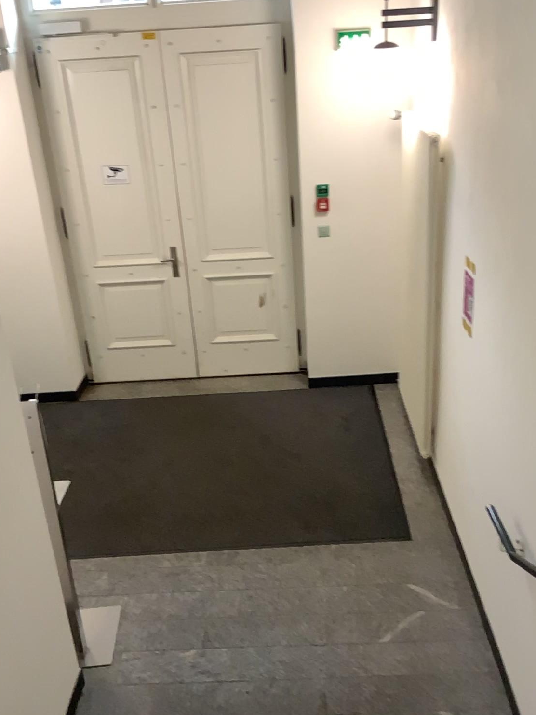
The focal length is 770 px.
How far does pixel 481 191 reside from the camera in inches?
126

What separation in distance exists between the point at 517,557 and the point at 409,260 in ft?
6.93

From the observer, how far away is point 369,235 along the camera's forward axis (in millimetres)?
4665

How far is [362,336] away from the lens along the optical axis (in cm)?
498

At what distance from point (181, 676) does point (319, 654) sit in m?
0.64

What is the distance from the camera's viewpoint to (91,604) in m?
4.00

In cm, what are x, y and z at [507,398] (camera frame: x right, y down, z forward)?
(93, 16, 296)

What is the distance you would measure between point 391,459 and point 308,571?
43.9 inches

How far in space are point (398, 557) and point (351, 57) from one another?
2.80 metres

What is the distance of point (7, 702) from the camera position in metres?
2.79

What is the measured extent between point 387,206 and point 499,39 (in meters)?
1.73

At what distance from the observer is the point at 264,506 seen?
4664 mm

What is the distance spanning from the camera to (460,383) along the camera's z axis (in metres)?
3.79

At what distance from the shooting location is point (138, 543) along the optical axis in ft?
14.5

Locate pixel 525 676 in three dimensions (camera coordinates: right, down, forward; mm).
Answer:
(961, 1191, 2858)

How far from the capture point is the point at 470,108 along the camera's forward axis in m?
3.30

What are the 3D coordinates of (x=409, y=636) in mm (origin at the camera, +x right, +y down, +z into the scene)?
(677, 1335, 3670)
